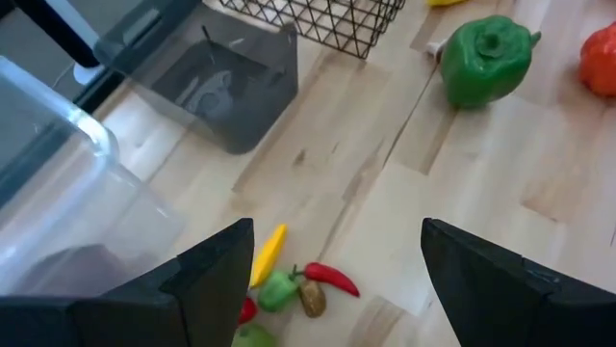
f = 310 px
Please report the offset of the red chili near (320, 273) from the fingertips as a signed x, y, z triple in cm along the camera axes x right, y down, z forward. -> (-0.2, 6.8, 17.1)
